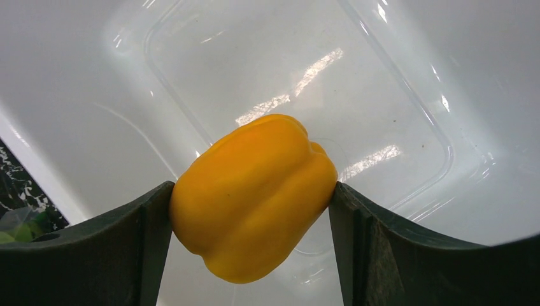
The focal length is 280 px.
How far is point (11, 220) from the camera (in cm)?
37.3
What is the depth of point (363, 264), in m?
0.102
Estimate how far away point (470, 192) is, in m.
0.276
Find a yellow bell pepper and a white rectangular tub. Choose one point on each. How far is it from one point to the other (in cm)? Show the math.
Yellow bell pepper: pixel (251, 194), depth ≈ 11.8 cm
White rectangular tub: pixel (96, 95), depth ≈ 25.6 cm
Gap in the image plane ≈ 17.1 cm
Depth gap = 25.6 - 11.8 = 13.8 cm
Total distance = sqrt(gap in the image plane^2 + depth gap^2) = sqrt(17.1^2 + 13.8^2) = 22.0 cm
